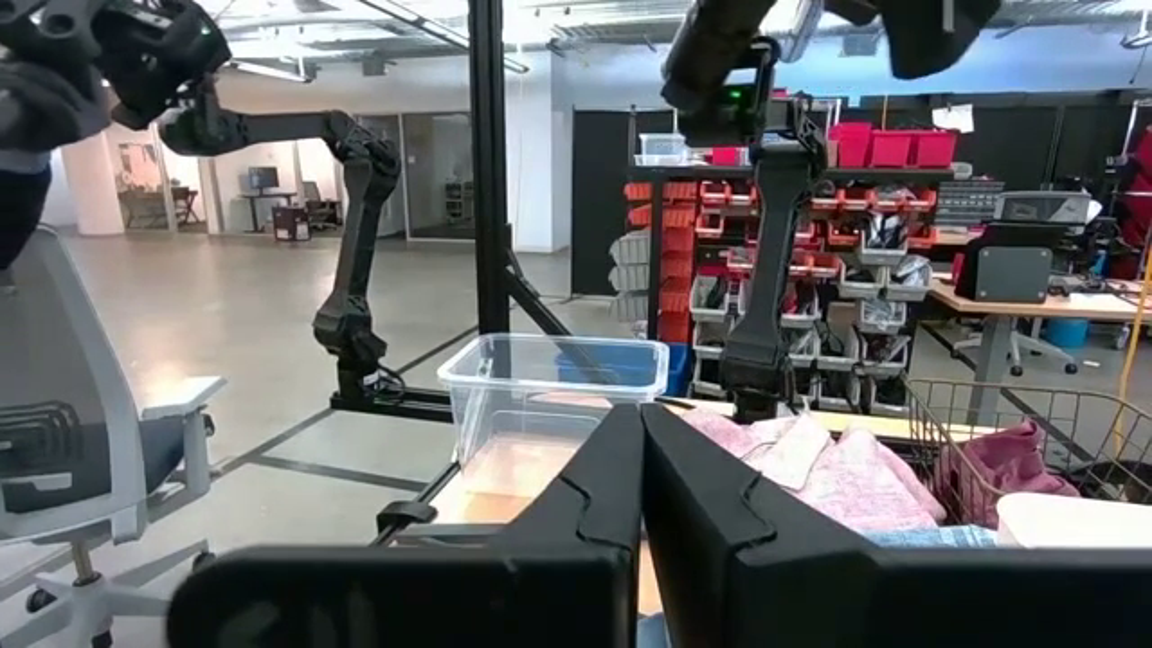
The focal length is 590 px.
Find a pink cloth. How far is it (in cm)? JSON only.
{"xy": [1005, 461], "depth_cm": 57.6}
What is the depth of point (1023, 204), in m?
3.467
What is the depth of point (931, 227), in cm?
215.8
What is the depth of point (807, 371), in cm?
233.5
